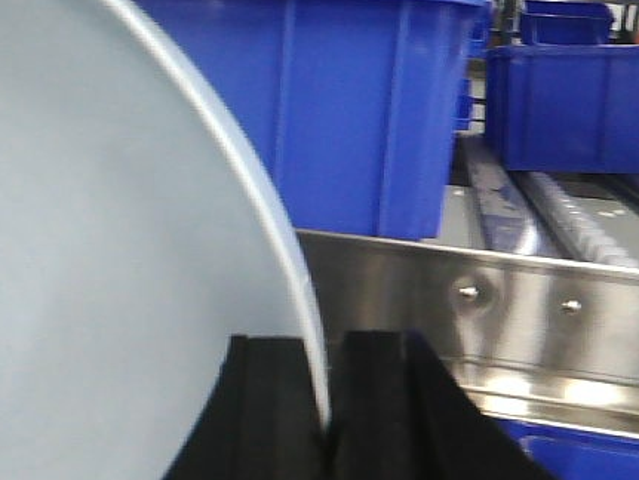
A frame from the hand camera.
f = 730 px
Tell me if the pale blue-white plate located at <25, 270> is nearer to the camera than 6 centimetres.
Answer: no
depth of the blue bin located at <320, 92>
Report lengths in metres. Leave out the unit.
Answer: 0.407
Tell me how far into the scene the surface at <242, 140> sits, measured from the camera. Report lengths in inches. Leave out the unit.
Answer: 4.4
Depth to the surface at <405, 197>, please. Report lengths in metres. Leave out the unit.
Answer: 0.457
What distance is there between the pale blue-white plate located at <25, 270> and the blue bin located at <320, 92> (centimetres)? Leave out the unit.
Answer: 28.8
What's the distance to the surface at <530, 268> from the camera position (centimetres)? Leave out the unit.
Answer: 45.2
